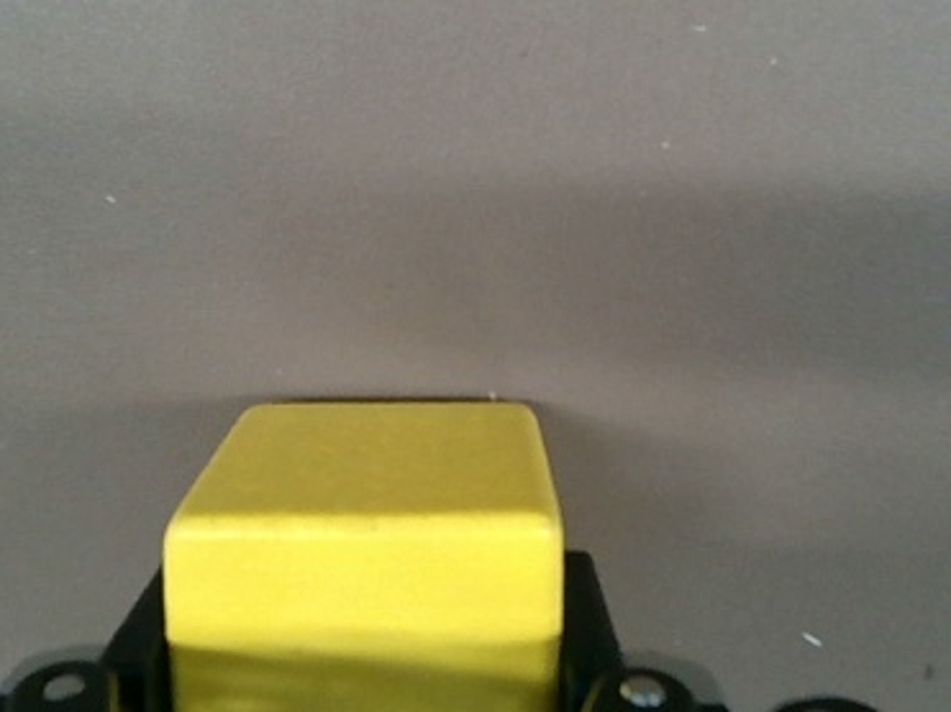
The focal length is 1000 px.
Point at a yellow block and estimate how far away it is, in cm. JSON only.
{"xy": [370, 554], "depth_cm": 12.5}
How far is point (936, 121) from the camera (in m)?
0.159
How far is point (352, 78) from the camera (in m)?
0.162
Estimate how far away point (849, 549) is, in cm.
17.5
